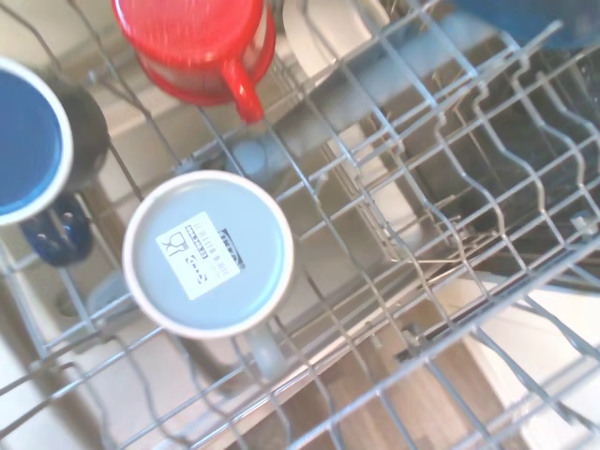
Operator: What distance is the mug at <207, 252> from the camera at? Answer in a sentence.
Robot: The distance between the lens and the mug at <207, 252> is 25.4 cm.
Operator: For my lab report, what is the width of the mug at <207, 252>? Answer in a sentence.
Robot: The real-world width of the mug at <207, 252> is close to 7.6 cm.
